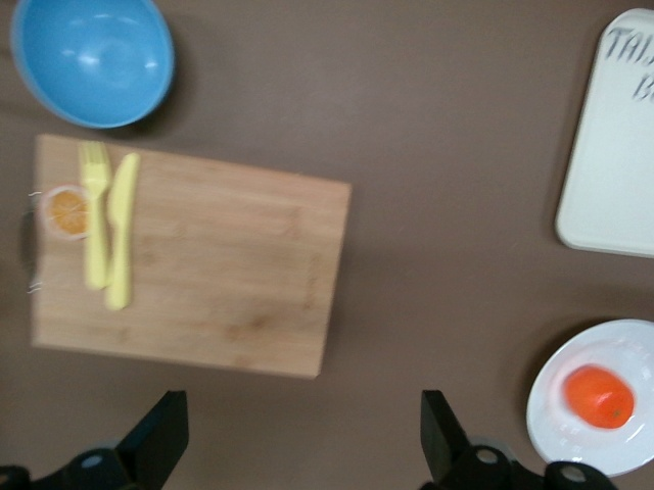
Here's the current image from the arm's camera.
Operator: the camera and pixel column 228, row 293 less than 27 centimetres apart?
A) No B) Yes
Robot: A
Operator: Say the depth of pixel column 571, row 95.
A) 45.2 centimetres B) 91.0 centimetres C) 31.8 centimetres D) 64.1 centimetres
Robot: A
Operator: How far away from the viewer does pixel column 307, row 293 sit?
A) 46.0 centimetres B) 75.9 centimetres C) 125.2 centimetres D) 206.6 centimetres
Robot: A
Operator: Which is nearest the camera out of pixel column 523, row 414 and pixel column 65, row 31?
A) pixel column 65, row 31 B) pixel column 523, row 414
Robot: A
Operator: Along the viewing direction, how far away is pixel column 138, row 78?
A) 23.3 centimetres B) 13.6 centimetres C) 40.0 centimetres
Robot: C
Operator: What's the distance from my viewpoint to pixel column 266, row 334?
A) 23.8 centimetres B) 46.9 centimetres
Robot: B
